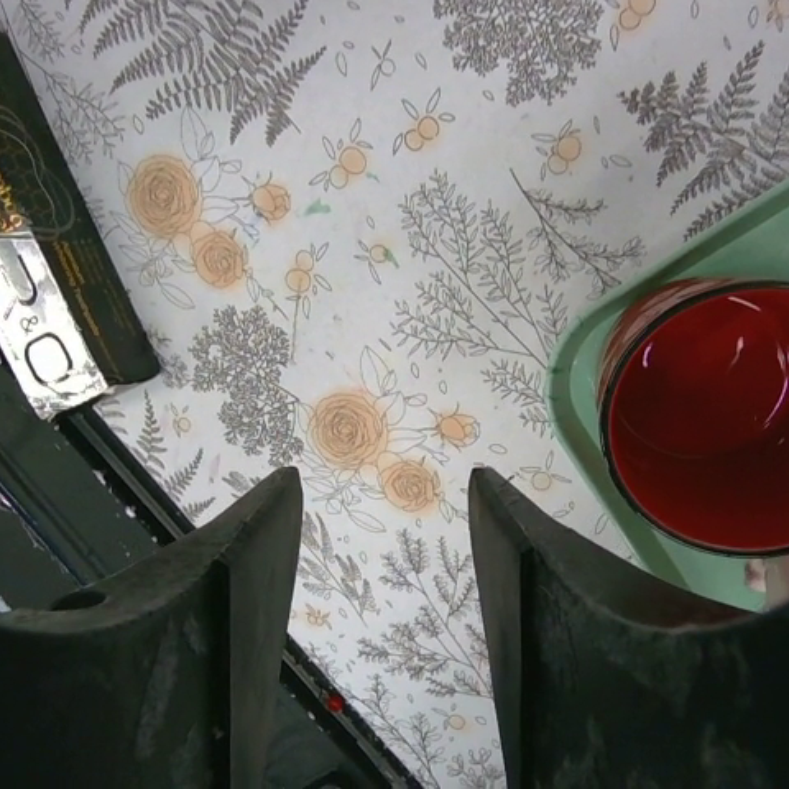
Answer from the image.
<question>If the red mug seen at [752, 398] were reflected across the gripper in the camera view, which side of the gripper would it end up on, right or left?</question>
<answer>left</answer>
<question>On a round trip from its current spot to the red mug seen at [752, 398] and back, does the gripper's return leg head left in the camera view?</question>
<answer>yes</answer>
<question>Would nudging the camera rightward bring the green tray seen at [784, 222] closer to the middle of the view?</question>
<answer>yes</answer>
